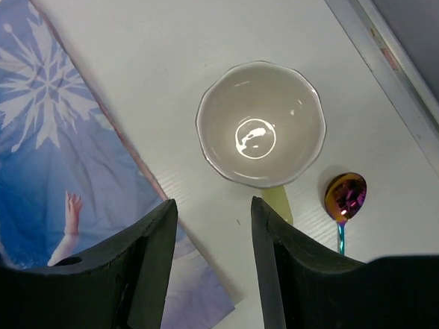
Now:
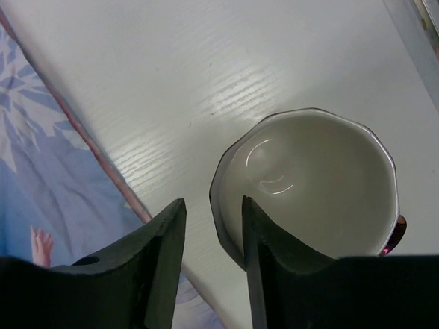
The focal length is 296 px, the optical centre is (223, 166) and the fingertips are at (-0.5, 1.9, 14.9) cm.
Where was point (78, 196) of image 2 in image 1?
[103, 167]
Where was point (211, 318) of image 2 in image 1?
[207, 271]
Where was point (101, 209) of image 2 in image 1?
[120, 176]
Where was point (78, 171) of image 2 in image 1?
[104, 146]
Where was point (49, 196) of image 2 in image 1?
[82, 167]
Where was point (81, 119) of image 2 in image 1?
[109, 108]
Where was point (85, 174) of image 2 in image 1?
[110, 149]
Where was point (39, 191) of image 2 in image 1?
[75, 162]
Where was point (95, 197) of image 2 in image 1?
[117, 167]
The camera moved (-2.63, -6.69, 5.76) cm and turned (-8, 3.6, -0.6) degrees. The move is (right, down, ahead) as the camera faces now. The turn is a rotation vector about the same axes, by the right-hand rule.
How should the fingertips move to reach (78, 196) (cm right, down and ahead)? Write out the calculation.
In image 1: (103, 167)
Lens distortion: small
Without the rotation = (103, 167) rotated by (8, -3.6, 0.6) degrees = (80, 123)
Disparity in y = 123 - 196 = -73 px
Pixels from centre = 123 - 166 = -43 px
Depth = (focal length × move down - pixels from centre × move ahead) / disparity = (296 × (-6.69) - (-43) × 5.76) / (-73) = (-1980.24 - (-247.68)) / (-73) = -1732.56 / (-73) = 23.7 cm
Right of the camera ≈ -11.8 cm
Down from the camera ≈ 2.4 cm
Offset = (right, down, depth) - fingertips = (-11.8, 2.4, 23.7) - (-0.5, 1.9, 14.9) = (-11.3, 0.5, 8.8) cm
Would closing now pinch that exact spot? no
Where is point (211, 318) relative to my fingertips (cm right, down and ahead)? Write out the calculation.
In image 1: (207, 271)
Lens distortion: small
Without the rotation = (207, 271) rotated by (8, -3.6, 0.6) degrees = (188, 227)
Disparity in y = 227 - 318 = -91 px
Pixels from centre = 227 - 166 = 61 px
Depth = (focal length × move down - pixels from centre × move ahead) / disparity = (296 × (-6.69) - 61 × 5.76) / (-91) = (-1980.24 - 351.36) / (-91) = -2331.6 / (-91) = 25.6 cm
Right of the camera ≈ -1.1 cm
Down from the camera ≈ 13.3 cm
Offset = (right, down, depth) - fingertips = (-1.1, 13.3, 25.6) - (-0.5, 1.9, 14.9) = (-0.6, 11.4, 10.7) cm
Would closing now pinch that exact spot? no
